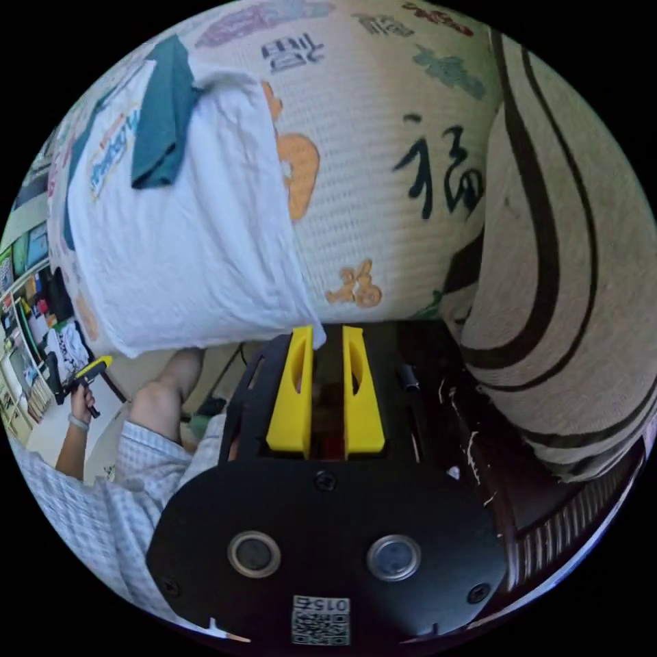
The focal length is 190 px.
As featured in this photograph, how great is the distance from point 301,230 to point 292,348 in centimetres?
10.9

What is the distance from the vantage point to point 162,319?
22.9 cm

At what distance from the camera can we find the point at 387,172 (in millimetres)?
118

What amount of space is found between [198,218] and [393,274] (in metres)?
0.203

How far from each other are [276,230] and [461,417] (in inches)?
10.83

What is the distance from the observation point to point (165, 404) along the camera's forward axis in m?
0.378

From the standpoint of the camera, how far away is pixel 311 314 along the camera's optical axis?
208mm

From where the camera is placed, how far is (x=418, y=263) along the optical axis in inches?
6.33

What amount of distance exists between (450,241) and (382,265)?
6.9 cm

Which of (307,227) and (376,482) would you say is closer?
(376,482)

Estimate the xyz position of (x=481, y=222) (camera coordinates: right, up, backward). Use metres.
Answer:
(0.139, 0.103, -0.127)

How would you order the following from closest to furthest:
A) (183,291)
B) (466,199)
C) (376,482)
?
(376,482), (466,199), (183,291)

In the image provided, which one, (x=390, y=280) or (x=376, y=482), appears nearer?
(x=376, y=482)

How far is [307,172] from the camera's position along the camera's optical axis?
0.404 feet

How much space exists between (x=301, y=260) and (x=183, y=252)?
0.142m

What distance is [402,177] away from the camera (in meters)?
0.119

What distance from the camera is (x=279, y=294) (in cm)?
18.8

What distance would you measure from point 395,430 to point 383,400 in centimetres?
1.4

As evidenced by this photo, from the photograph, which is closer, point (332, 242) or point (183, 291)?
point (332, 242)

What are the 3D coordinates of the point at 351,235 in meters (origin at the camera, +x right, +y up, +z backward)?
(0.018, 0.083, -0.151)

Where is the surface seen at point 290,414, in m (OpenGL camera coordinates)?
(-0.015, -0.030, -0.068)

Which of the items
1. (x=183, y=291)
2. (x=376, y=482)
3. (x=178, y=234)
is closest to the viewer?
(x=376, y=482)

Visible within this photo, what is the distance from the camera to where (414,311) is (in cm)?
20.5
